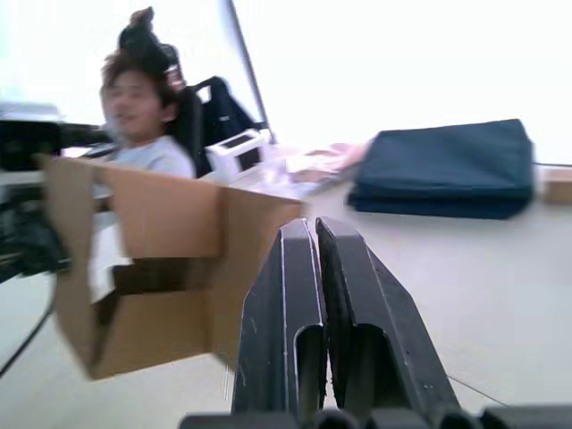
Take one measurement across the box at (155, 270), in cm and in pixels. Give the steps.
Physical size ≈ 8.9 cm
Edge pixels: (138, 368), (173, 177)
Apparent size = √((173 − 138)² + (368 − 177)²) = 194 px
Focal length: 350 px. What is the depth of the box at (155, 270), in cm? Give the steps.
Distance from the camera = focal length × physical size ÷ apparent size = 350 × 8.9 ÷ 194 = 16.1 cm
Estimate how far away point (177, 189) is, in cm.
15.5
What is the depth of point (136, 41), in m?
0.881
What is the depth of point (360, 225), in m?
0.511
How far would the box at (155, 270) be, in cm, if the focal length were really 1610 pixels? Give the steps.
Distance from the camera = focal length × physical size ÷ apparent size = 1610 × 8.9 ÷ 194 = 73.9 cm
